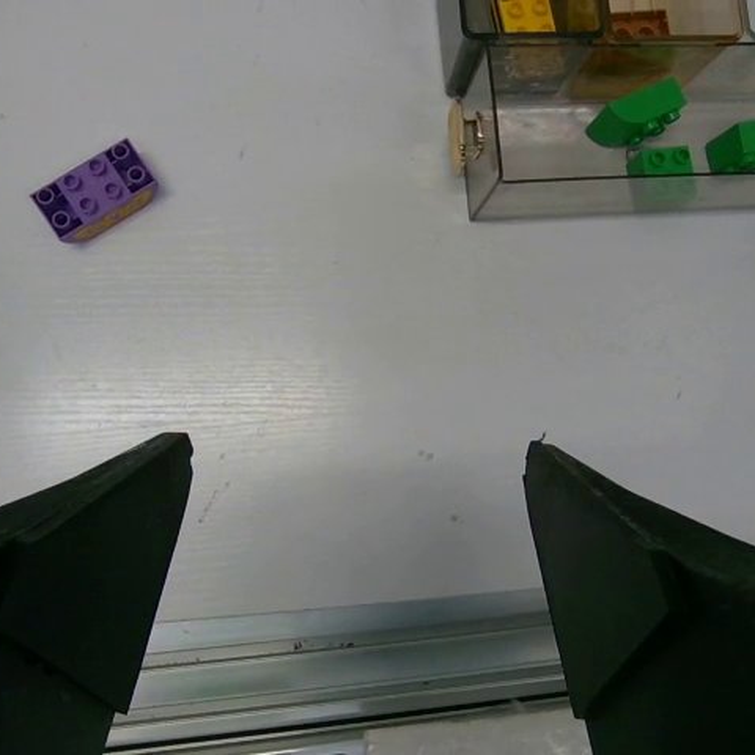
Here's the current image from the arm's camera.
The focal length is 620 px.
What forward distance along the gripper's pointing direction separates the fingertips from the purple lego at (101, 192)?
9 inches.
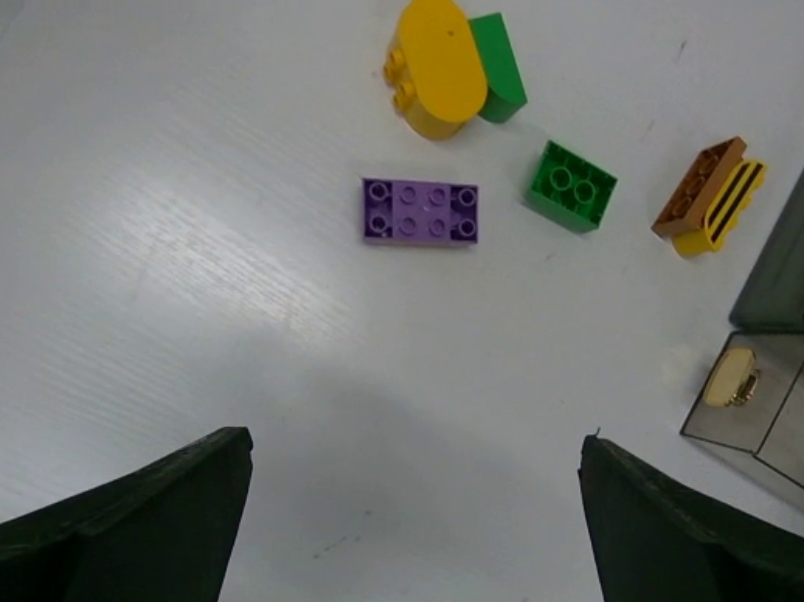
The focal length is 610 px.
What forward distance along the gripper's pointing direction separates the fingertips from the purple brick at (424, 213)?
7 inches.
